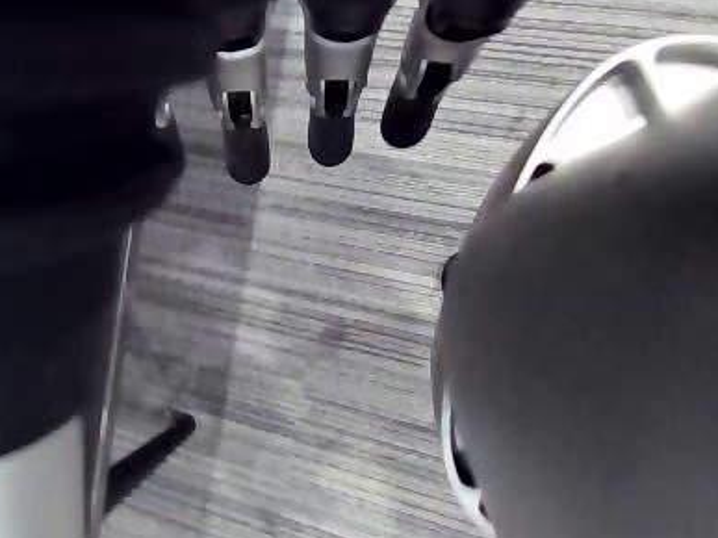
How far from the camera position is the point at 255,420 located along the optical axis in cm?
70.8

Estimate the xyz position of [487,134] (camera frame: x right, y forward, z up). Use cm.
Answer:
(13.1, 62.0, 14.1)

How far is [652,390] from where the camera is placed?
4.51 inches

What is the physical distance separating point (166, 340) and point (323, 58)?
65.3 centimetres

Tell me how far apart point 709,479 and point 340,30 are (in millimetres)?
104

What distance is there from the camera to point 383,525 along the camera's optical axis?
0.69m

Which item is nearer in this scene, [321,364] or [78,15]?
[78,15]

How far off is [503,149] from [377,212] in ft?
0.47

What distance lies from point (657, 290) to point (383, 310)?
0.55m

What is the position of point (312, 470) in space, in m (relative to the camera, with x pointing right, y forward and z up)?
(-0.058, 0.699, -0.250)

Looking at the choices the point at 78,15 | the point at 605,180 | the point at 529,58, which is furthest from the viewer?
the point at 529,58

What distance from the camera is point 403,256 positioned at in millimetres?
651

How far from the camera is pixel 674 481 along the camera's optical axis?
0.358 feet

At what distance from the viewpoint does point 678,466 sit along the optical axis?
0.357 ft

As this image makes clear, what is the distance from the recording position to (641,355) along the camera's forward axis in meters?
0.12

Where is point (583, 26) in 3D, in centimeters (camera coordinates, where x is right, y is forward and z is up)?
(21.4, 59.3, 23.6)

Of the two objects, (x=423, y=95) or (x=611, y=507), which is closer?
(x=611, y=507)

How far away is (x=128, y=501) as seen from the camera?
75.9 centimetres

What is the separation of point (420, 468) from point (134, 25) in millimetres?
682

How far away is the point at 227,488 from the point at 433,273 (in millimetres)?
391

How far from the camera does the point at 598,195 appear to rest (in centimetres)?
13.6

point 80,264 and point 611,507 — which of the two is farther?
point 611,507

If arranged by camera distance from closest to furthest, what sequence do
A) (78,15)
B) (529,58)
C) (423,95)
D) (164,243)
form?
(78,15) < (423,95) < (529,58) < (164,243)
